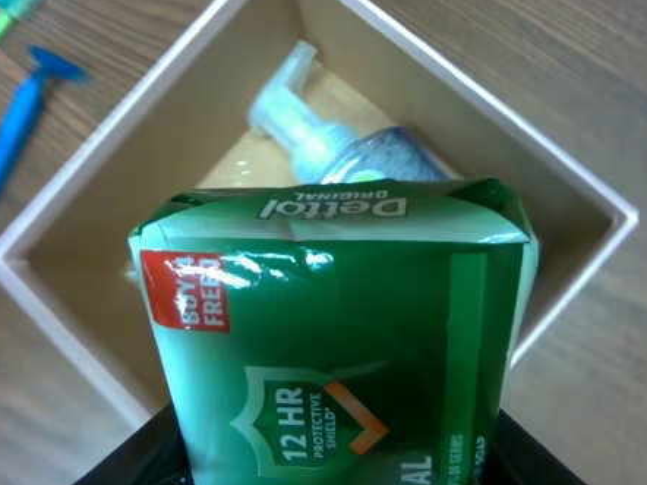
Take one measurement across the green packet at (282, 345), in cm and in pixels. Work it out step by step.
Physical size ≈ 4.8 cm
Endpoints: (157, 345), (514, 345)
Size in the image = 514 - 157 = 357 px
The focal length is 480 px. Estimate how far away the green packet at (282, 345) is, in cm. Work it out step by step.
Depth = focal length * physical size / size in the image = 480 * 4.8 / 357 = 6.5 cm
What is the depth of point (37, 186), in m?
0.32
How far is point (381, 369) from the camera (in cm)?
6.3
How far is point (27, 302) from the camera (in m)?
0.20
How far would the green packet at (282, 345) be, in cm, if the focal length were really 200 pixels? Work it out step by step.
Depth = focal length * physical size / size in the image = 200 * 4.8 / 357 = 2.7 cm
